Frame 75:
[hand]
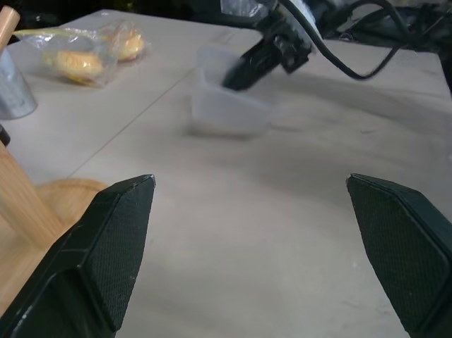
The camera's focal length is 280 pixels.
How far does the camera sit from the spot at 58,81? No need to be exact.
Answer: ~45 centimeters.
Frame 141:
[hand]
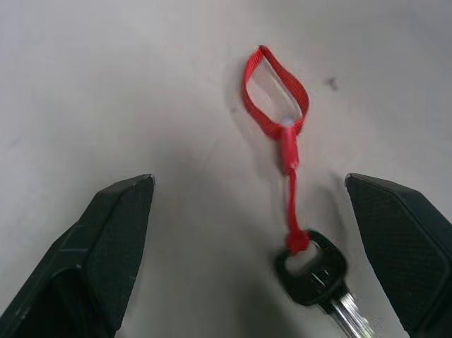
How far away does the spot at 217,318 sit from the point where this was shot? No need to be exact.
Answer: ~9 centimeters.
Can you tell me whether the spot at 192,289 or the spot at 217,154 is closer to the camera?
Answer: The spot at 192,289.
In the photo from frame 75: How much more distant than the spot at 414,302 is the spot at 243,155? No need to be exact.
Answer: ~24 centimeters.
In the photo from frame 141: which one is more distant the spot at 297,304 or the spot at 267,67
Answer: The spot at 267,67.
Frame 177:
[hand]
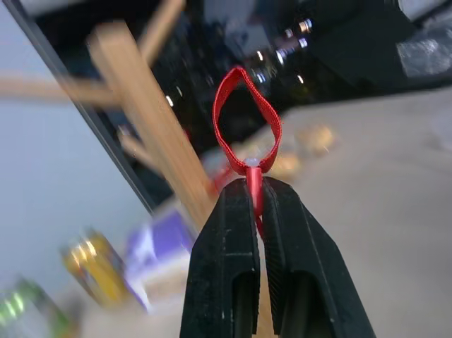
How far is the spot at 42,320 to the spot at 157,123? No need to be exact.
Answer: ~34 centimeters.
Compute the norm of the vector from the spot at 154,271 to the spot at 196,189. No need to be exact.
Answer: ~22 centimeters.
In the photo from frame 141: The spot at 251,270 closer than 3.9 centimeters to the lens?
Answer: No.
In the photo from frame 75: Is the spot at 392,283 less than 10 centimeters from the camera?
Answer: Yes.
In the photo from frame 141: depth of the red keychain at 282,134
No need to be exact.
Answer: ~11 centimeters.
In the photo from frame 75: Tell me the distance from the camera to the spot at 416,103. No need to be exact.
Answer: ~39 centimeters.
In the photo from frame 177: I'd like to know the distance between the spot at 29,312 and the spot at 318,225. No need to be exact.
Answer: ~42 centimeters.
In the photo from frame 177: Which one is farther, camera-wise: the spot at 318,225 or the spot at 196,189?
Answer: The spot at 196,189.
